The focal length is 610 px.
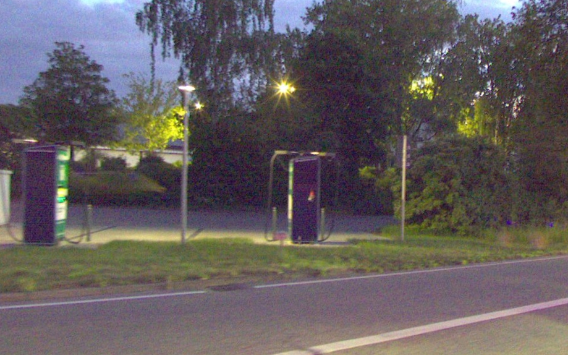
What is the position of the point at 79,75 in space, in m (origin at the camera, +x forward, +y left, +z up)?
(46.28, 14.92, 7.15)

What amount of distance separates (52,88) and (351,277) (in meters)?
37.7

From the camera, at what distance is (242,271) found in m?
10.7

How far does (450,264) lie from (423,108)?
25.6 m

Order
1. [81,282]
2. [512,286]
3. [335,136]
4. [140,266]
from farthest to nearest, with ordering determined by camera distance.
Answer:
[335,136] → [140,266] → [512,286] → [81,282]

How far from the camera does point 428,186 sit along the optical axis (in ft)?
66.7

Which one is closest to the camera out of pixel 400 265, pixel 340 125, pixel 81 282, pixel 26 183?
pixel 81 282

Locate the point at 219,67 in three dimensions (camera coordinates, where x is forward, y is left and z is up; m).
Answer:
(31.33, 3.17, 5.33)

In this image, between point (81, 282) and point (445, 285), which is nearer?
point (81, 282)

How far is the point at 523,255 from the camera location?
1481 centimetres

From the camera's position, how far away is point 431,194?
20.6 meters

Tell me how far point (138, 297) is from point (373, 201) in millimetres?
28172

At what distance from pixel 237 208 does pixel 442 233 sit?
47.4 feet

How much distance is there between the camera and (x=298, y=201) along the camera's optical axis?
1593cm

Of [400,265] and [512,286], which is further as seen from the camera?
[400,265]

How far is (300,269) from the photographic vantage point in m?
11.2

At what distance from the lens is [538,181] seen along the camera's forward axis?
23968 millimetres

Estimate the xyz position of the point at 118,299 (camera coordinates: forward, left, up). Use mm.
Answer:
(8531, 2258, -1606)

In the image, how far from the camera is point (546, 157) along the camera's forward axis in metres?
24.1

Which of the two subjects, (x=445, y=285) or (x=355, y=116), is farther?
(x=355, y=116)

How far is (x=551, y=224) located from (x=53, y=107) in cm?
3352

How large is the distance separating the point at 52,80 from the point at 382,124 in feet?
83.0

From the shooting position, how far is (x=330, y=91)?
1424 inches
